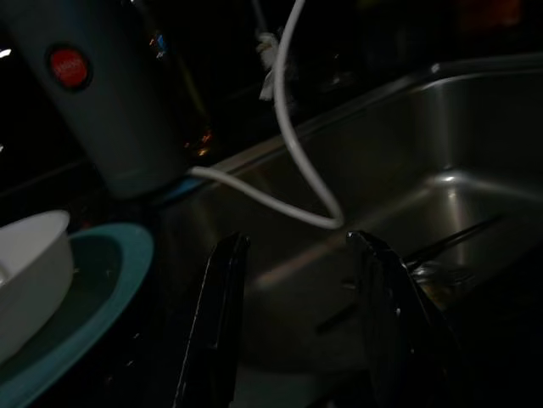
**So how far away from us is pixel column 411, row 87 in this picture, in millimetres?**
566 millimetres

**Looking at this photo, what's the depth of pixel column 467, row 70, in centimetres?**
53.6 centimetres

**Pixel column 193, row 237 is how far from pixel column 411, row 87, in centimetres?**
42.1 centimetres

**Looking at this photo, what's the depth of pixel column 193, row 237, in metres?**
0.424 metres

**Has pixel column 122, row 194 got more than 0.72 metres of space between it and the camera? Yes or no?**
no

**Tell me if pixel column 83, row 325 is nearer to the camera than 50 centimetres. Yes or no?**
yes

